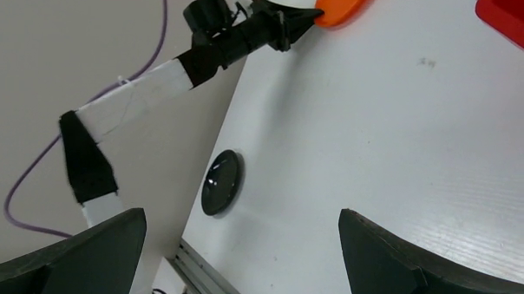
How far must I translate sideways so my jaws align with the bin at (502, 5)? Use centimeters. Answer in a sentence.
The side-to-side move that centers the gripper on the bin at (502, 5) is 20.7 cm to the right.

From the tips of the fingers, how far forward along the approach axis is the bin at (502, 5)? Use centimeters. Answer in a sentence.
In the pointing direction, the distance still to close between the jaws and the bin at (502, 5) is 20.0 cm.

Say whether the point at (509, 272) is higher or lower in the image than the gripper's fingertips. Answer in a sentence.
In the image, the point at (509, 272) appears lower than the gripper's fingertips.

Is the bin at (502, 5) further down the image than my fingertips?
No.

